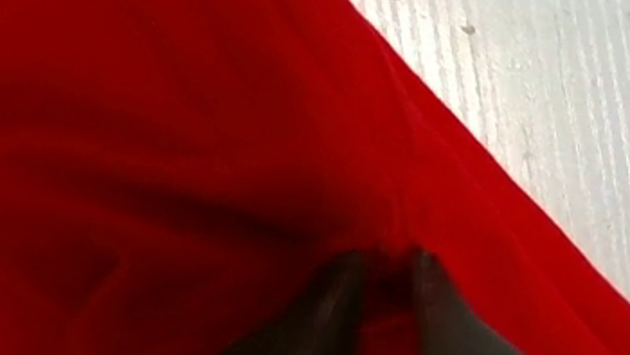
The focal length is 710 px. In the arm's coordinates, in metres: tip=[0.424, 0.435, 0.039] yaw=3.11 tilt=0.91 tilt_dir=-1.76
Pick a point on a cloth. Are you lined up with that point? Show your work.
Cloth: at (125, 109)
Going straight down, the gripper lands at: (386, 269)
Gap right in the picture ≈ -0.051 m
Gap up in the picture ≈ 0.030 m
Picture right, in the arm's axes = (cos(yaw), sin(yaw)) = (cos(3.11), sin(3.11)) = (-1.000, 0.032)
Picture up, in the arm's axes = (-sin(yaw), cos(yaw)) = (-0.032, -1.000)
Move = gap right × picture right + gap up × picture up = -0.051 × (-1.000, 0.032) + 0.030 × (-0.032, -1.000) = (0.050, -0.032) m
New position = tip + move = (0.424, 0.435) + (0.050, -0.032) = (0.474, 0.403) m
Distance to move = √(0.050² + (-0.032)²) = 0.059 m
Lined up (within 0.02 m)? 0.059 ≥ 0.02, so no
